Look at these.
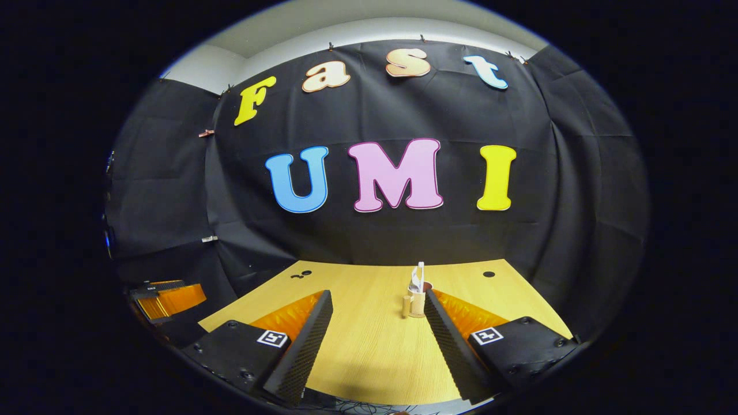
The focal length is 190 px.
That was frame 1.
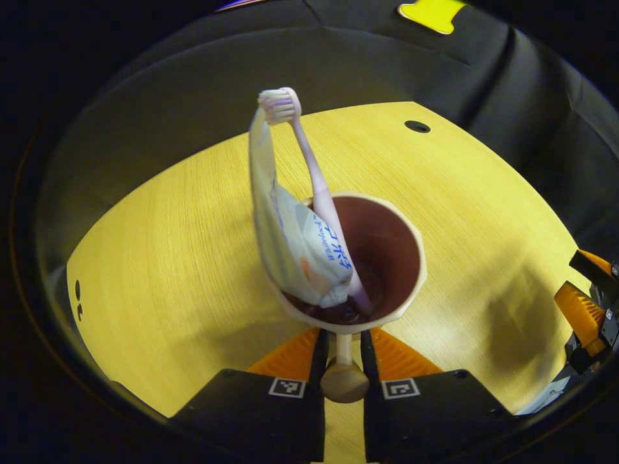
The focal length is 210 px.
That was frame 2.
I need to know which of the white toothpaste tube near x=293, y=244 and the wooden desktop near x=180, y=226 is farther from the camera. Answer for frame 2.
wooden desktop

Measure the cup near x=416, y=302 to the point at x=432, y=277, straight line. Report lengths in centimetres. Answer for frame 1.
24.6

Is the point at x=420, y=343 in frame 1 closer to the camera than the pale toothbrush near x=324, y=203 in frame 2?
No

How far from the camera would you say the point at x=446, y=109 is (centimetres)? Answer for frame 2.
40.9

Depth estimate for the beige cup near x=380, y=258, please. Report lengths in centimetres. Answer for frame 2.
13.9

